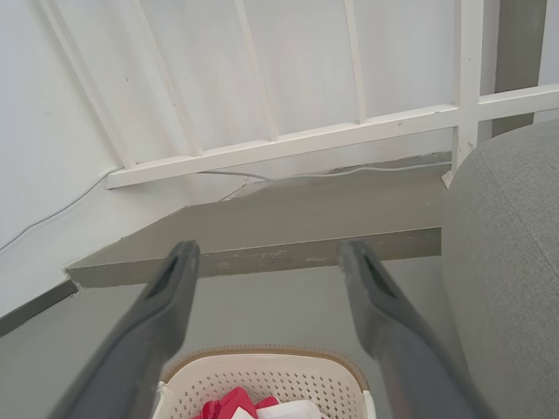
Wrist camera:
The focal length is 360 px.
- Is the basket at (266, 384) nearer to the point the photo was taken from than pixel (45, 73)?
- yes
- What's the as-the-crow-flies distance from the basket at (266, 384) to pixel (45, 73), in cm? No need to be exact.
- 79 centimetres
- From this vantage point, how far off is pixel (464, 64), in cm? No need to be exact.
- 69 centimetres
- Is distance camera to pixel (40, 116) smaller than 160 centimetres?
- yes
